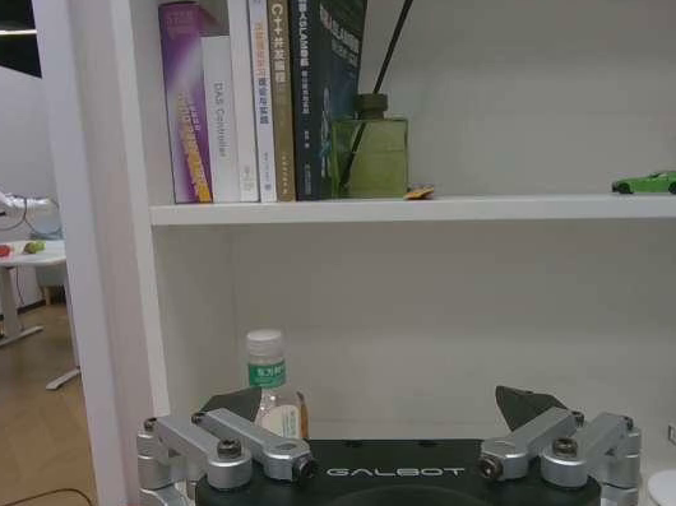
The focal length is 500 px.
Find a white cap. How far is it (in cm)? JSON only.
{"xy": [265, 343], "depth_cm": 53.5}
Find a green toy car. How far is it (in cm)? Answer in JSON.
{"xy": [667, 181], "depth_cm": 51.2}
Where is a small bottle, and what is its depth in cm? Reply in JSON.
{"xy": [282, 408], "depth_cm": 54.2}
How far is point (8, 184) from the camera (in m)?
4.18
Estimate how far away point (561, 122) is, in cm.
66.7
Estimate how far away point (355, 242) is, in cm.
72.0
